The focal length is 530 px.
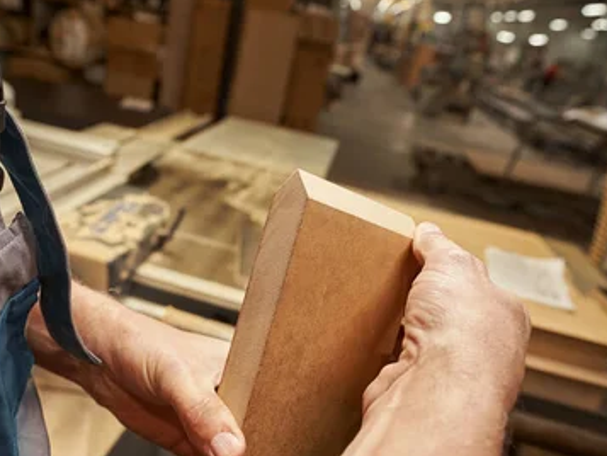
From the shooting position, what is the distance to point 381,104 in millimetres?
11092

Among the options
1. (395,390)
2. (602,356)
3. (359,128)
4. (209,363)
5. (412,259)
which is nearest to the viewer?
(395,390)

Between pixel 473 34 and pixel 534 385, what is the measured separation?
13.0 meters

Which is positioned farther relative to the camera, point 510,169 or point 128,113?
point 510,169

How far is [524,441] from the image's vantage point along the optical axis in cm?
134

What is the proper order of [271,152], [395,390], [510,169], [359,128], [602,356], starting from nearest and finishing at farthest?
[395,390] → [602,356] → [271,152] → [510,169] → [359,128]

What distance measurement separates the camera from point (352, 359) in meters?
0.57

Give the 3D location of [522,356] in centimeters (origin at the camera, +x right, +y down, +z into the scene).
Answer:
(20, 12, 52)

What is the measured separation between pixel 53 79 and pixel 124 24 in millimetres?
822

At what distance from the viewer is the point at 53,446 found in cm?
88

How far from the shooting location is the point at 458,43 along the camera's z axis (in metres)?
11.7

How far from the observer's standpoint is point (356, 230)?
21.0 inches

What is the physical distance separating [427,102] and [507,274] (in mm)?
9511

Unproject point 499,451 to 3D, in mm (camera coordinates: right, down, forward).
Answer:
(151, 176, 434)

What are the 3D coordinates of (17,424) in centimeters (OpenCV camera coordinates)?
(-34, 24, 59)

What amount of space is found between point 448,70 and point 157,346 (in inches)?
430

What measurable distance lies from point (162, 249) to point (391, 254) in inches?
39.1

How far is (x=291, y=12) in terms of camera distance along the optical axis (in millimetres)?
4115

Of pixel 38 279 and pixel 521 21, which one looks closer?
pixel 38 279

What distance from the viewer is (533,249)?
205 centimetres

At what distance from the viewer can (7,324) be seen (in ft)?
1.65

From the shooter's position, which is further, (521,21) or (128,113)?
(521,21)

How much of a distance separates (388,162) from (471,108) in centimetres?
549
